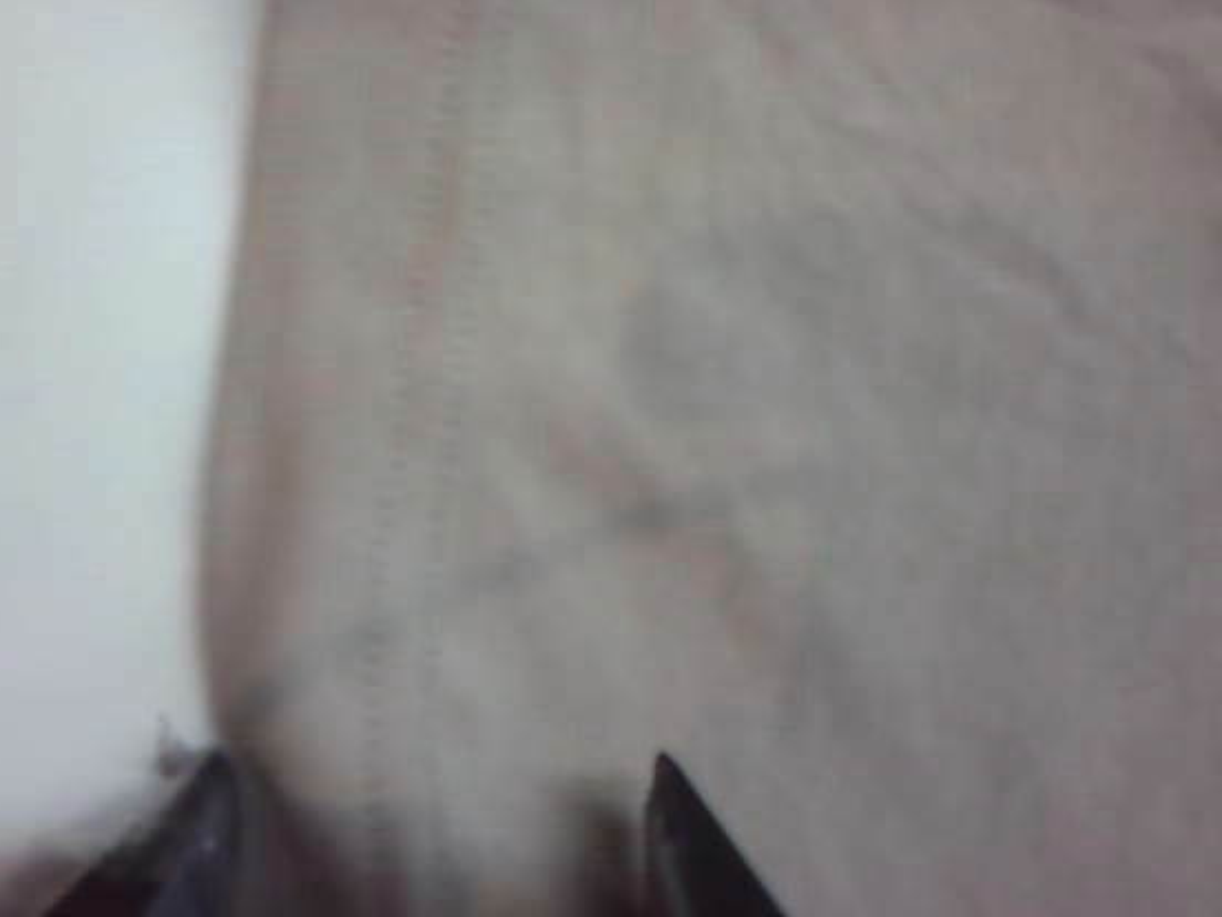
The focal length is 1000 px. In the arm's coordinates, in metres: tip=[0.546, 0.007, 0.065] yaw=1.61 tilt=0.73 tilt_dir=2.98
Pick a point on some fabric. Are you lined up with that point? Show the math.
Fabric: at (722, 379)
Going straight down, the gripper lands at: (421, 764)
Error right in the picture ≈ 0.035 m
Error up in the picture ≈ 0.045 m
Picture right, in the arm's axes = (cos(yaw), sin(yaw)) = (cos(1.61), sin(1.61)) = (-0.039, 0.999)
Picture up, in the arm's axes = (-sin(yaw), cos(yaw)) = (-0.999, -0.039)
Move = error right · picture right + error up · picture up = 0.035 · (-0.039, 0.999) + 0.045 · (-0.999, -0.039) = (-0.046, 0.033) m
New position = tip + move = (0.546, 0.007) + (-0.046, 0.033) = (0.500, 0.040) m
Length of the move = √((-0.046)² + 0.033²) = 0.057 m
Lined up (within 0.02 m)? 0.057 ≥ 0.02, so no
